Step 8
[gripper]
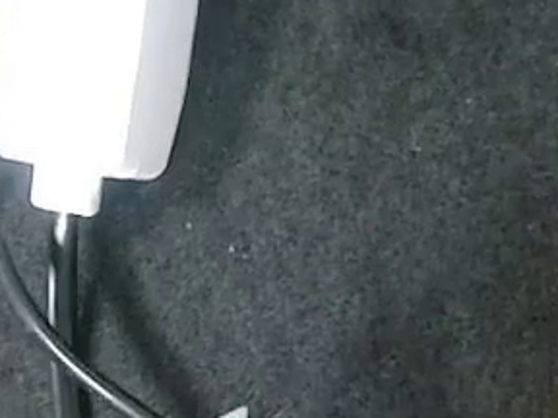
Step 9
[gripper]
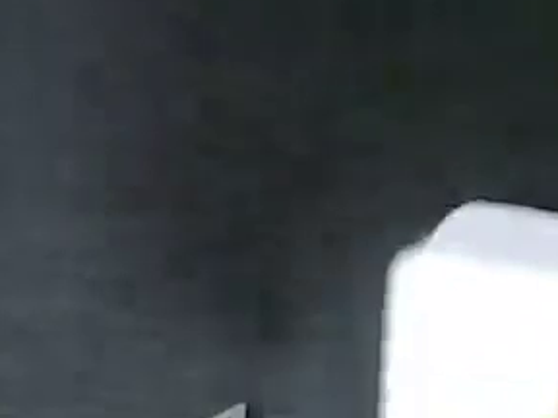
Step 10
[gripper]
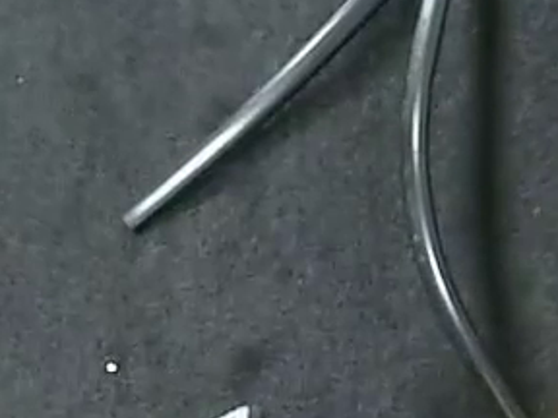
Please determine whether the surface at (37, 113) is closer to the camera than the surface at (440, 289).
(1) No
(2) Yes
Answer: 1
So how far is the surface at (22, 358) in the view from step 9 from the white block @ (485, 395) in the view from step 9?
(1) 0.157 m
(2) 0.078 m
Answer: 2
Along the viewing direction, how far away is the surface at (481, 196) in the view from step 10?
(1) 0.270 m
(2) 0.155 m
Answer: 2
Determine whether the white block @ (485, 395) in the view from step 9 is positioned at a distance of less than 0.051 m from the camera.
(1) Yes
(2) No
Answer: 2
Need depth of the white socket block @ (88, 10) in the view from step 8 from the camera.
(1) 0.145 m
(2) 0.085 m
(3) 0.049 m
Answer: 1
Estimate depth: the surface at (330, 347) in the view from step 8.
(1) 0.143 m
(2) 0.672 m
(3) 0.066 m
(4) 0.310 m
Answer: 1
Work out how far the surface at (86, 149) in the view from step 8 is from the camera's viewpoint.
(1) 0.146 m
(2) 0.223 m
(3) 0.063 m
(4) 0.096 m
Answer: 1
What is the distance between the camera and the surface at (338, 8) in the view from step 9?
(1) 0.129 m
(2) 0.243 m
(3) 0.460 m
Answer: 1
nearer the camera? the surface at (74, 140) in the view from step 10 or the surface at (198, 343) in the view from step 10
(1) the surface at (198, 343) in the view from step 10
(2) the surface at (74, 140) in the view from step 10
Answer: 1
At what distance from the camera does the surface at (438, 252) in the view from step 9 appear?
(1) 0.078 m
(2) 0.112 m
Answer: 2
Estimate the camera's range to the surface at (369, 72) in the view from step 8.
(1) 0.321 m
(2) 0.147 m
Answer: 2
